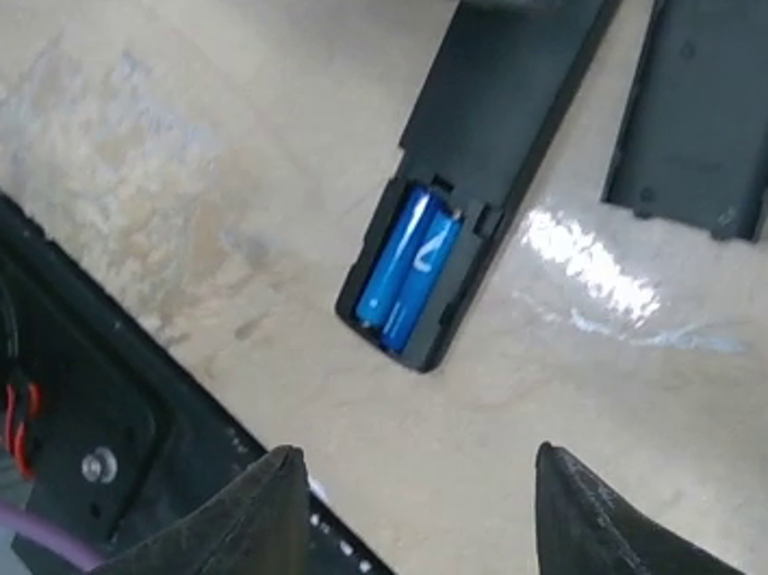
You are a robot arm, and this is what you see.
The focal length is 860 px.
Input: Distance from the jaw tips to the small black cover at x=738, y=18 along the approach axis?
1: 4cm
2: 3cm
3: 10cm
4: 6cm
Output: 3
Input: Where does the small black cover at x=738, y=18 sit laterally compared with the fingertips?
1: 7cm right
2: 7cm left
Output: 1
